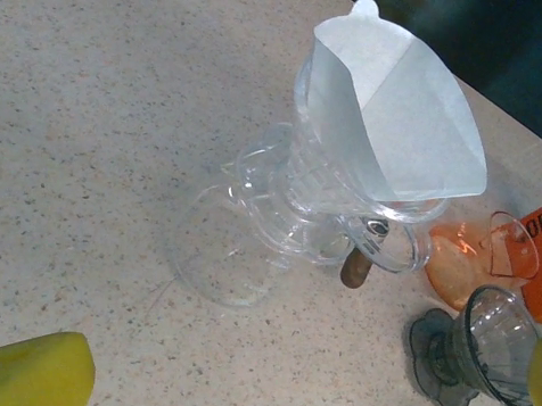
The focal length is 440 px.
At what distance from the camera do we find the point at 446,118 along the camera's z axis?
22.7 centimetres

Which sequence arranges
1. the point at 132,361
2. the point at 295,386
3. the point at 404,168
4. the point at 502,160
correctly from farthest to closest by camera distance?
the point at 502,160 → the point at 295,386 → the point at 132,361 → the point at 404,168

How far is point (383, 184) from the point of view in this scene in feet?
0.600

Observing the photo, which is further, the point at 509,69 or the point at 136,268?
the point at 509,69

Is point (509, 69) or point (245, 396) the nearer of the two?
point (245, 396)

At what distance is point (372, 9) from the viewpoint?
21.8 centimetres

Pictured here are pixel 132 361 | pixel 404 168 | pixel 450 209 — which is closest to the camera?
pixel 404 168

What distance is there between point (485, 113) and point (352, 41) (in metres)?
0.594

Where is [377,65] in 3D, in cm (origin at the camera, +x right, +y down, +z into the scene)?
(5.8, -7.5, 23.8)

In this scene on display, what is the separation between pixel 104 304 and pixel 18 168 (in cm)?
11.1

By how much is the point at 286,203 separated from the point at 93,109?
0.196 metres

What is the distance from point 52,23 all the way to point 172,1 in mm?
128

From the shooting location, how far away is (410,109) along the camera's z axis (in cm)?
23.8

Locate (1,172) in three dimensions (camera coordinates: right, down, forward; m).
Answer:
(-0.181, -0.021, 0.310)

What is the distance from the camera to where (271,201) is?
0.874 feet

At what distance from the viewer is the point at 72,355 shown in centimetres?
9.1

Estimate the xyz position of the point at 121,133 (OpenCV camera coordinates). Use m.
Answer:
(-0.121, -0.056, 0.367)

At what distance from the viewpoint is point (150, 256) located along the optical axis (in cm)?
33.5

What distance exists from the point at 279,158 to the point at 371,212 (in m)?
0.090

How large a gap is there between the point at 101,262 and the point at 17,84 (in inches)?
5.93

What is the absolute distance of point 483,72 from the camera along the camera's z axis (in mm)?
706

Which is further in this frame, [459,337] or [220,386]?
[459,337]

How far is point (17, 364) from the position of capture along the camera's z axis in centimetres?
7.9
